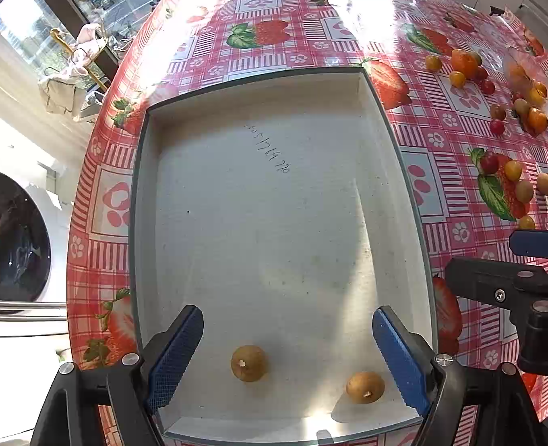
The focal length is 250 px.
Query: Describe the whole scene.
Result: A shallow white tray with a grey rim sits on a red and white tablecloth printed with strawberries and paw prints, and two small brown round objects lie inside it. More small round items in red, orange and brown are scattered on the cloth to the right. Black gripper fingers reach in from the bottom of the view, and another dark mechanical part shows at the right edge.
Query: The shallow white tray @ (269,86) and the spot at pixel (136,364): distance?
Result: 207 millimeters
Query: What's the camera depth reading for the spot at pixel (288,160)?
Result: 177 millimeters
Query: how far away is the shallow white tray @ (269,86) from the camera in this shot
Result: 187 millimeters
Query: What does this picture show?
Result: A black two-fingered gripper is held over a shallow white tray with two small brownish round objects in it, on a red patterned tablecloth.
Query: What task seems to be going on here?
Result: Sorting small round items into a tray
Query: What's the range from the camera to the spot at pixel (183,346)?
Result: 85 millimeters
